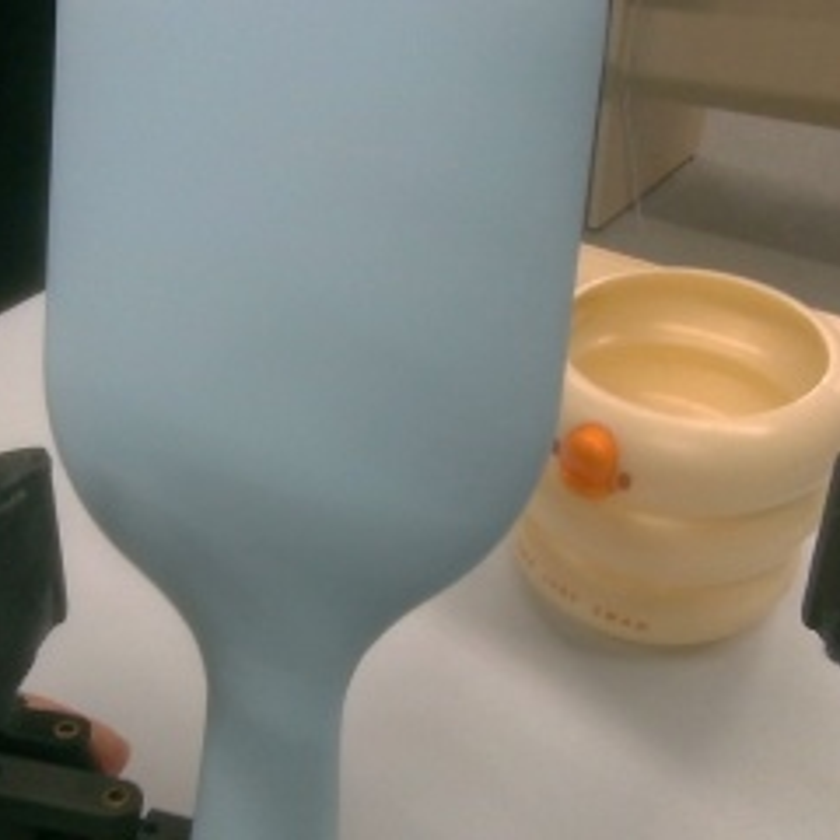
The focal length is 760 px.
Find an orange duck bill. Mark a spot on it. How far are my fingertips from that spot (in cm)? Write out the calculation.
Where the fingertips would meet: at (419, 464), depth ≈ 11.2 cm
Orange duck bill: at (593, 460), depth ≈ 21.3 cm
Forward = object depth - fingertip depth = 21.3 - 11.2 = 10.1 cm
Right of the fingertips ≈ 5.7 cm
Down from the fingertips ≈ 0.5 cm
Total distance = √(forward² + right² + down²) = √(10.1² + 5.7² + 0.5²) = 11.6 cm
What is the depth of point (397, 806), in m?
0.234
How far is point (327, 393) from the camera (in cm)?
9.0
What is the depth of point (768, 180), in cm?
200.3
